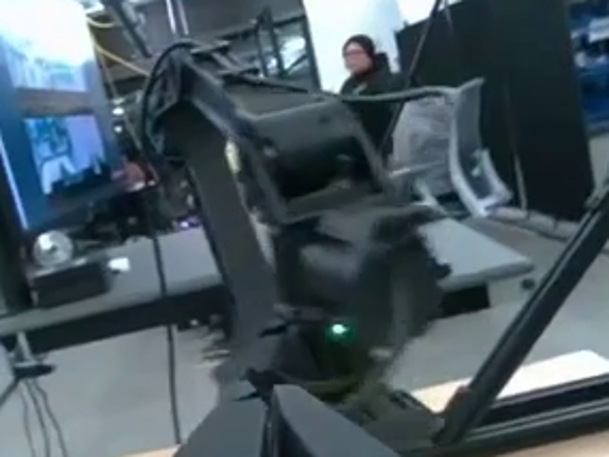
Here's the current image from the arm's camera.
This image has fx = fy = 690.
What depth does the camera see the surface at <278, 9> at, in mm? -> approx. 5453 millimetres
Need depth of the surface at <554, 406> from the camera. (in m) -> approx. 0.685 metres
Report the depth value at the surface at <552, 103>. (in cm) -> approx. 409.6 centimetres
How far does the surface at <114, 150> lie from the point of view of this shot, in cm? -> approx. 149.6 centimetres
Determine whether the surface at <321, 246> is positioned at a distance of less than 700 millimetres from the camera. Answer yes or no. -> yes
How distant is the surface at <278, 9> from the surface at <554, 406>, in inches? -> approx. 201.8 inches
